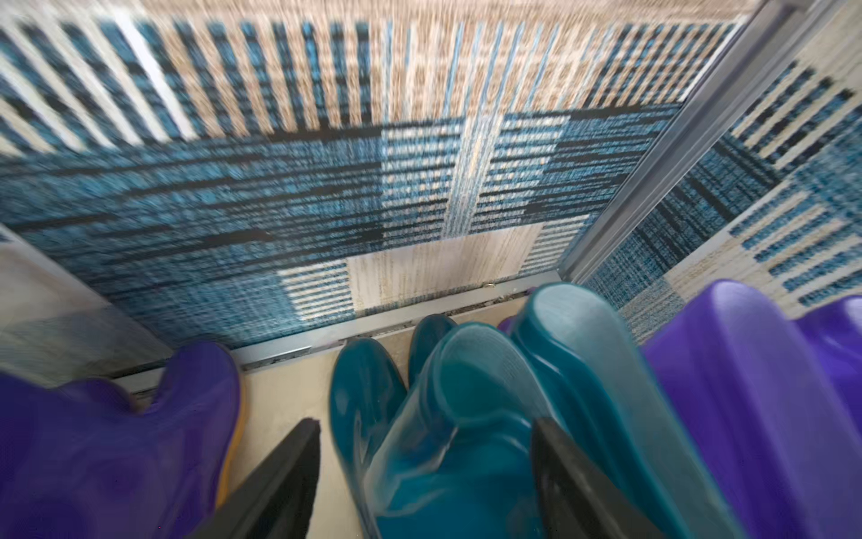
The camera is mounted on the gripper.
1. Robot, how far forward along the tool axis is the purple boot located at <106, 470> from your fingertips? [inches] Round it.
2 in in the pointing direction.
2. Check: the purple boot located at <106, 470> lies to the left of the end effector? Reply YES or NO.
YES
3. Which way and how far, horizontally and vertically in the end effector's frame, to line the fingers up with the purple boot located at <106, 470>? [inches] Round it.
It's 8 in to the left and 4 in down.
